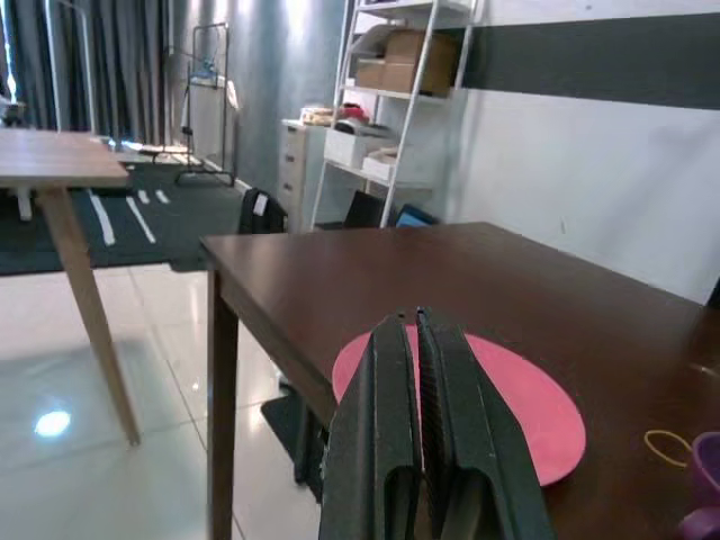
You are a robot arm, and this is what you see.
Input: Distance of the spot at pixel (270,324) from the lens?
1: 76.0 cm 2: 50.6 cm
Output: 2
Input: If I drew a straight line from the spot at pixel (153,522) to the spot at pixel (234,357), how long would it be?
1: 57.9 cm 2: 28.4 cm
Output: 1
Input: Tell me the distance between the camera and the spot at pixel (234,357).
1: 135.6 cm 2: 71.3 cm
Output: 2
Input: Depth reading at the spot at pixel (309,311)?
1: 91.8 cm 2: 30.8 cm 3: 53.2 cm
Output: 3
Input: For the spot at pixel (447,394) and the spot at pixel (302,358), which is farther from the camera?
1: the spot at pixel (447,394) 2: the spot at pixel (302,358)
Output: 2
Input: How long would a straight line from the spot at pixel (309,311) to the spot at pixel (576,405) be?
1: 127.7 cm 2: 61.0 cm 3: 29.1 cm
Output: 3
